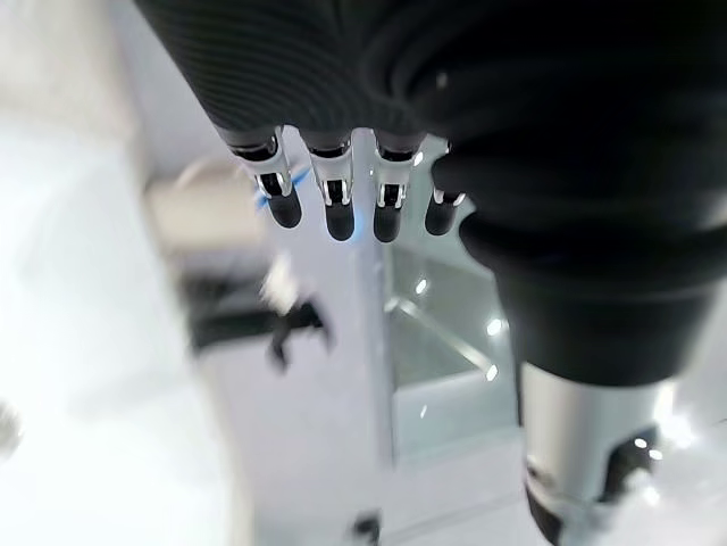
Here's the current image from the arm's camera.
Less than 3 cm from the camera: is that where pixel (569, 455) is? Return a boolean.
false
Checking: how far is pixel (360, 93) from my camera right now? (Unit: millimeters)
I'd estimate 64 mm.
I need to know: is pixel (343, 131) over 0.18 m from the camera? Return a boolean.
false
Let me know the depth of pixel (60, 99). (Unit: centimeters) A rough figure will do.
25 cm, roughly.
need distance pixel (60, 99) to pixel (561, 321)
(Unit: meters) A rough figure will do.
About 0.34 m apart.
